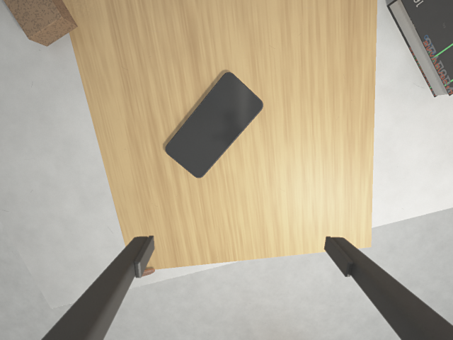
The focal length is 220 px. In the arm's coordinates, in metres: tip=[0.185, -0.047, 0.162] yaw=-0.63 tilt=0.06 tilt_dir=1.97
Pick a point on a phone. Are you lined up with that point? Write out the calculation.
Phone: at (214, 125)
Going straight down, the gripper lands at: (232, 152)
Error right in the image ~ -0.028 m
Error up in the image ~ 0.039 m
Image right, in the arm's axes = (cos(yaw), sin(yaw)) = (cos(-0.63), sin(-0.63)) = (0.808, -0.589)
Image up, in the arm's axes = (-sin(yaw), cos(yaw)) = (0.589, 0.808)
Move = error right * image right + error up * image up = -0.028 * (0.808, -0.589) + 0.039 * (0.589, 0.808) = (0.000, 0.048) m
Target = tip + move = (0.185, -0.047) + (0.000, 0.048) = (0.185, 0.001) m
Distance to move = sqrt(0.000**2 + 0.048**2) = 0.048 m
Lined up (within 0.02 m)? 0.048 >= 0.02, so no
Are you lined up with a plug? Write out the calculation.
Plug: at (148, 272)
Going straight down, the gripper lands at: (232, 152)
Error right in the image ~ -0.136 m
Error up in the image ~ -0.207 m
Image right, in the arm's axes = (cos(yaw), sin(yaw)) = (cos(-0.63), sin(-0.63)) = (0.808, -0.589)
Image up, in the arm's axes = (-sin(yaw), cos(yaw)) = (0.589, 0.808)
Move = error right * image right + error up * image up = -0.136 * (0.808, -0.589) + (-0.207) * (0.589, 0.808) = (-0.232, -0.087) m
Target = tip + move = (0.185, -0.047) + (-0.232, -0.087) = (-0.047, -0.134) m
Distance to move = sqrt((-0.232)**2 + (-0.087)**2) = 0.248 m
Lined up (within 0.02 m)? 0.248 >= 0.02, so no
